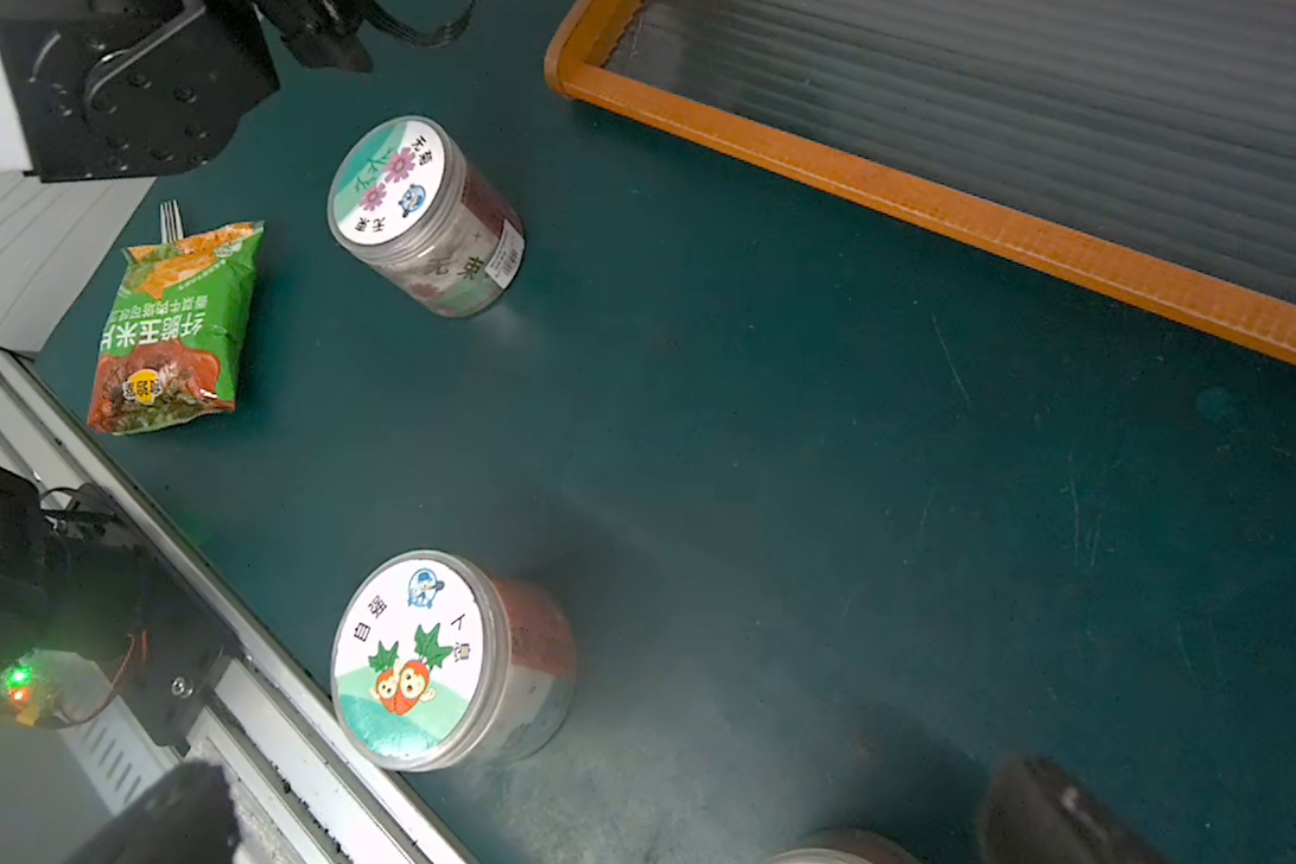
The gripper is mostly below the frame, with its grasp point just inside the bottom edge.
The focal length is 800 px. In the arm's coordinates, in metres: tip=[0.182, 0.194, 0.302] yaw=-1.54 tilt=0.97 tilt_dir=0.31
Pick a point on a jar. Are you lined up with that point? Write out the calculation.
Jar: pixel (423, 215)
Going straight down, the gripper lands at: (858, 789)
Gap right in the picture ≈ -0.184 m
Gap up in the picture ≈ 0.258 m
Picture right, in the arm's axes = (cos(yaw), sin(yaw)) = (cos(-1.54), sin(-1.54)) = (0.031, -1.000)
Picture up, in the arm's axes = (-sin(yaw), cos(yaw)) = (1.000, 0.031)
Move = gap right · picture right + gap up · picture up = -0.184 · (0.031, -1.000) + 0.258 · (1.000, 0.031) = (0.252, 0.192) m
Target = tip + move = (0.182, 0.194) + (0.252, 0.192) = (0.434, 0.386) m
Length of the move = √(0.252² + 0.192²) = 0.317 m
Lined up (within 0.02 m)? 0.317 ≥ 0.02, so no
